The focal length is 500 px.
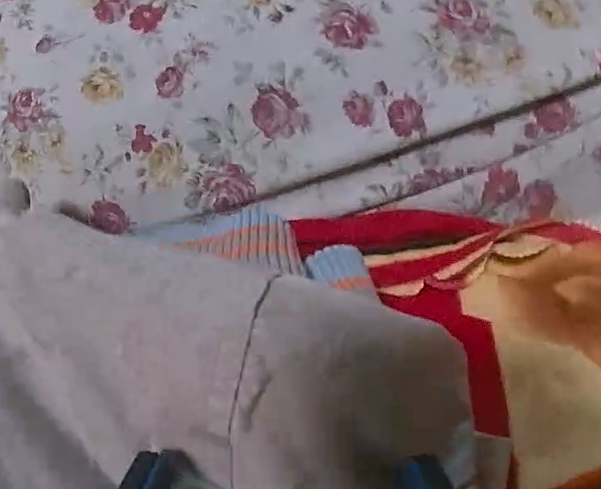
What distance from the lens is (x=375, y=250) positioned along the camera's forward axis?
241 mm

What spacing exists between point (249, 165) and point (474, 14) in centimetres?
15.1

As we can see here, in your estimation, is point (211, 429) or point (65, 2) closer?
point (211, 429)

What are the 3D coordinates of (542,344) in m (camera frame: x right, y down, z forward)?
(0.093, 0.035, 0.170)

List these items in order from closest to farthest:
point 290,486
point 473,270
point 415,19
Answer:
1. point 290,486
2. point 473,270
3. point 415,19

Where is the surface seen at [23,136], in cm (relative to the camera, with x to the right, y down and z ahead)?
(-17.0, -7.5, 27.0)

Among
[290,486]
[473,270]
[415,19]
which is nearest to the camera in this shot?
[290,486]

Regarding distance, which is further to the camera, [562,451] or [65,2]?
[65,2]

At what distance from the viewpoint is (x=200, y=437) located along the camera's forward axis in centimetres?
11.4

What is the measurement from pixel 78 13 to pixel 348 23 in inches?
6.56

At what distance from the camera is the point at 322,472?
4.27 inches

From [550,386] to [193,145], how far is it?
20.8cm

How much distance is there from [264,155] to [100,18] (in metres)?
0.139

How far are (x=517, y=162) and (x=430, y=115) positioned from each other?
5.5cm

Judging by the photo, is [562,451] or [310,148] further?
[310,148]

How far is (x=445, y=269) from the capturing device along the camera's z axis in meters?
0.218

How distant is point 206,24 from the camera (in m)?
0.256

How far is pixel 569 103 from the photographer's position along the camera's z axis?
0.237 meters

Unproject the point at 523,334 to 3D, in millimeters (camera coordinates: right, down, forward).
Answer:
(89, 33, 180)

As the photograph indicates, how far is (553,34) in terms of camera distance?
0.764 feet

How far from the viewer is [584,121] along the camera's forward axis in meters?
0.239

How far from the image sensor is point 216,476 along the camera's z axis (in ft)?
0.359

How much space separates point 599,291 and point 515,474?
0.306 ft
